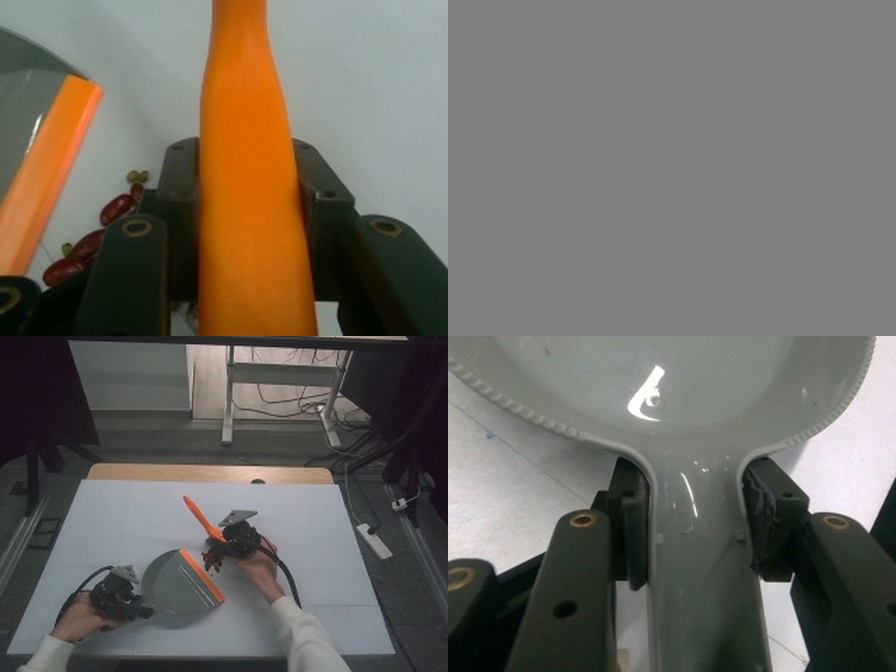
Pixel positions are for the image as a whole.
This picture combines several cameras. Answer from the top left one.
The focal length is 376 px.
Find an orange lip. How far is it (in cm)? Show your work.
Position in the image: (33, 181)
Edge pixels: (8, 186), (53, 209)
Apparent size = √((53 - 8)² + (209 - 186)²) = 51 px
Physical size ≈ 1.9 cm
Distance from the camera = focal length · physical size / apparent size = 376 · 1.9 / 51 = 14.0 cm
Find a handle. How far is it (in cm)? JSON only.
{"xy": [248, 200], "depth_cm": 8.2}
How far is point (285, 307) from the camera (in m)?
0.069
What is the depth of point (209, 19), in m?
0.203
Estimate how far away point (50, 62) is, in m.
0.178
